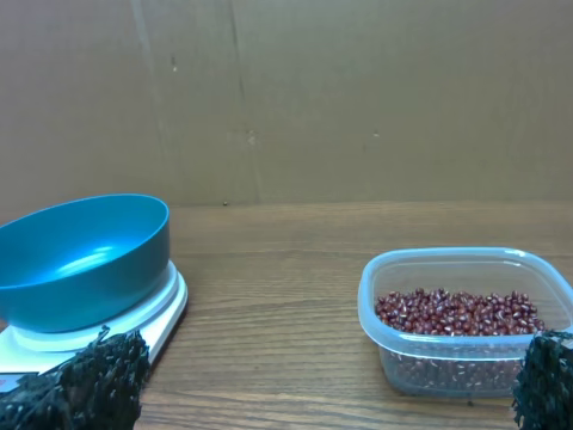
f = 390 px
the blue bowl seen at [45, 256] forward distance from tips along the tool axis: 26.9cm
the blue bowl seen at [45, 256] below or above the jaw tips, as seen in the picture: Above
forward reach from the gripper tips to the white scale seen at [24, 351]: 17.7cm
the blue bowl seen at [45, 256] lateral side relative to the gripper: Left
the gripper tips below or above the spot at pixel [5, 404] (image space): Above
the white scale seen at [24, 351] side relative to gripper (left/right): Left
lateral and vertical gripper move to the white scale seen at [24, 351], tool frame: Left: 27.0cm, down: 17.4cm
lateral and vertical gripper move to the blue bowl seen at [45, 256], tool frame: Left: 30.5cm, down: 13.5cm
